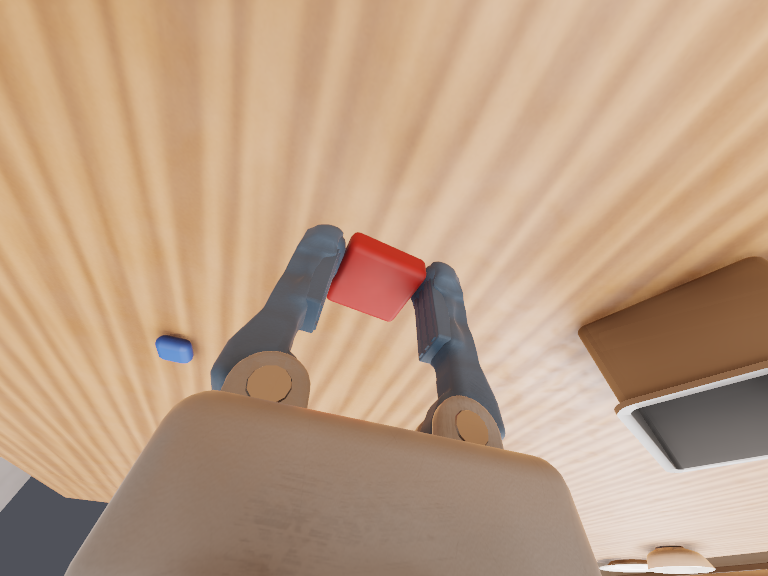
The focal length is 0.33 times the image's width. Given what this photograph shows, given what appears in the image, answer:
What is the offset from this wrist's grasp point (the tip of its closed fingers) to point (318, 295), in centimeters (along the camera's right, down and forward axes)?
(-1.9, 1.1, -3.6)

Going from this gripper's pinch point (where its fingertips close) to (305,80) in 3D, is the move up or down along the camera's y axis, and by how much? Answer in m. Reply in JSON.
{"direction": "up", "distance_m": 0.103}

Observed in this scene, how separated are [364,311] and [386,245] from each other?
33mm

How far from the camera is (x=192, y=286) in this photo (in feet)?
0.836

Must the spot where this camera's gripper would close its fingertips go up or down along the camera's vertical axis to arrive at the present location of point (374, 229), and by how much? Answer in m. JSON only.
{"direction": "up", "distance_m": 0.034}

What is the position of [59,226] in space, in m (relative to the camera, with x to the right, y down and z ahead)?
(-0.252, -0.048, 0.220)

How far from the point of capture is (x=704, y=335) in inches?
7.85

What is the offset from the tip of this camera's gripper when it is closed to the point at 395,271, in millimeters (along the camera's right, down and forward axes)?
(6, 3, -10)

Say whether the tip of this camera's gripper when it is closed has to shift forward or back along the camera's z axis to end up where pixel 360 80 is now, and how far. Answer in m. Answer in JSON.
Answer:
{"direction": "forward", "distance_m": 0.029}

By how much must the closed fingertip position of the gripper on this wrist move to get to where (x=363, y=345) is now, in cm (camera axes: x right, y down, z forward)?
(-2.0, 7.0, 17.6)

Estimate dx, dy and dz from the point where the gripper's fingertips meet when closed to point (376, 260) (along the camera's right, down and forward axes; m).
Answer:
(-0.002, -0.001, -0.013)

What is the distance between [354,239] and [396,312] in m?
0.039

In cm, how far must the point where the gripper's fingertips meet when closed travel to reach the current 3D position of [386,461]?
8.6

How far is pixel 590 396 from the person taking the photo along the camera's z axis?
0.344 metres

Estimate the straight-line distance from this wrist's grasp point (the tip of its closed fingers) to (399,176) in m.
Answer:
0.088

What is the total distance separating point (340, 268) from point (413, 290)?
0.032 meters

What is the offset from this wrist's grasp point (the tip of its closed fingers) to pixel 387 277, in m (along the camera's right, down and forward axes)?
(0.003, 0.005, -0.008)

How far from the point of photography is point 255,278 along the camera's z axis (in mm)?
245

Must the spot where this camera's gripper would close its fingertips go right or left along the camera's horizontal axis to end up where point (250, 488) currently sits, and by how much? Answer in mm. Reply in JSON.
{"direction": "left", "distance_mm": 16}

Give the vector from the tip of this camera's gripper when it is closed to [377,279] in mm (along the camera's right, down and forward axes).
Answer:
(-1, 6, -7)
